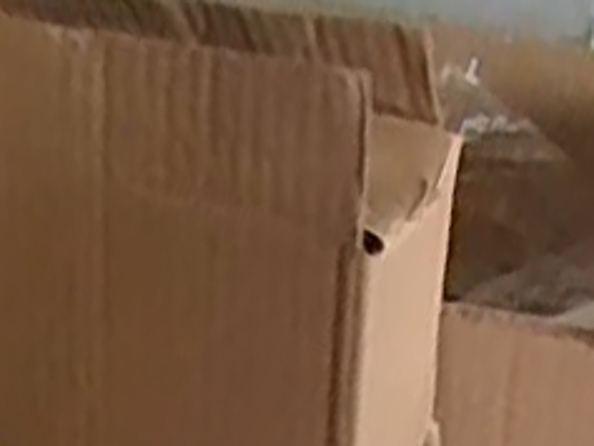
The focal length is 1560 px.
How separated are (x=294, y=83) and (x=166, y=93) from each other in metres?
0.039

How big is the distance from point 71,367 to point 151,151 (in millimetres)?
83

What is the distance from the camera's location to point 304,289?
0.444m

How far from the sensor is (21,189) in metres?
0.460

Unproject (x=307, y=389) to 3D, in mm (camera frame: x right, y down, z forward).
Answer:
(3, 49, 459)

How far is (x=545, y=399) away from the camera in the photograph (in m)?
0.549

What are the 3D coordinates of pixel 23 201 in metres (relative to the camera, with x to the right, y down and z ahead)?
(-0.081, -0.006, 0.461)

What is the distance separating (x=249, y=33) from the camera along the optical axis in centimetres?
48.7

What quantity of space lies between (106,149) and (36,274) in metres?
0.053

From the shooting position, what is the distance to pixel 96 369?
0.481 m

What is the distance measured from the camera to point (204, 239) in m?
0.447

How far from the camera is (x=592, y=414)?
0.548m

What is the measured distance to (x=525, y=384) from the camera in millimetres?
548

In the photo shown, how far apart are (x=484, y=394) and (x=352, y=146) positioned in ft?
0.539

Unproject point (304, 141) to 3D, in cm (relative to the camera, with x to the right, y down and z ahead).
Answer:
(0.2, -2.2, 41.9)

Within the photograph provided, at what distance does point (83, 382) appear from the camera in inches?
19.04

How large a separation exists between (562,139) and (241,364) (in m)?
0.458

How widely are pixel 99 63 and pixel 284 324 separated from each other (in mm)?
92
